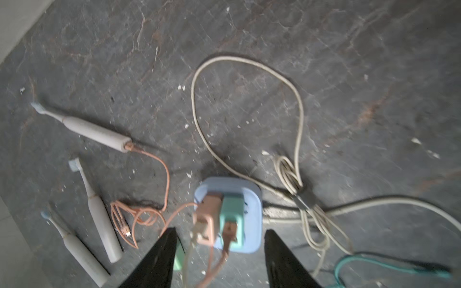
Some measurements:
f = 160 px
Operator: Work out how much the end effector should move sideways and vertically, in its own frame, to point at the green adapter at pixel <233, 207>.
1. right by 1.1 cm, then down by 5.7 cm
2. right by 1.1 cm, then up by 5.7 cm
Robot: 1
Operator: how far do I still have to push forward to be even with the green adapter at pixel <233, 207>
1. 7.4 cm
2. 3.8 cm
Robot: 1
